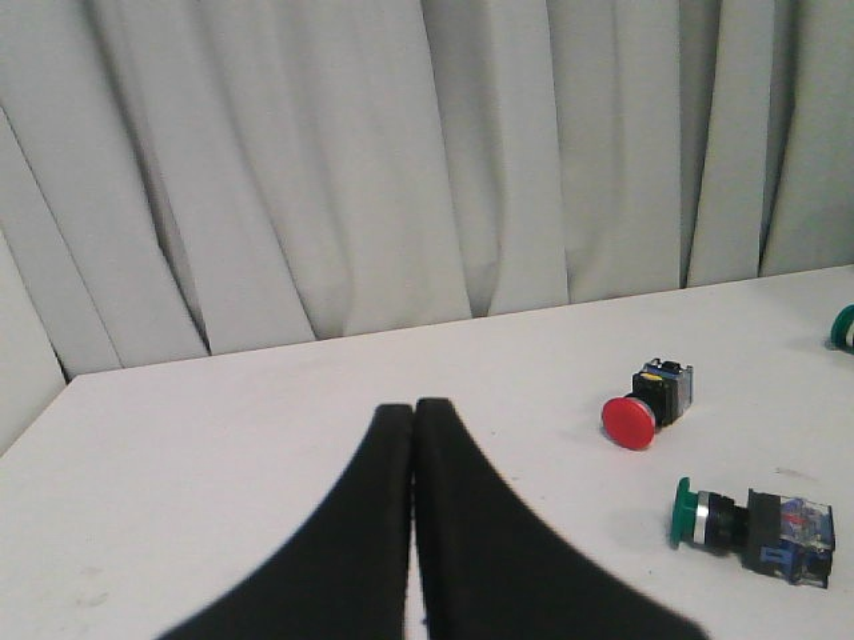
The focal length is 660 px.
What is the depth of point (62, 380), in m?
0.646
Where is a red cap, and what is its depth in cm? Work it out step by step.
Location: (627, 416)
Edges: (603, 423), (654, 423)
Span in the image = 654 - 603 = 51 px
Actual span ~ 3.3 cm
Depth = focal length * actual span / span in the image = 660 * 3.3 / 51 = 42.7 cm
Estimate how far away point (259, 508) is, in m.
0.436
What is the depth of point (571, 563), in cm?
6.7
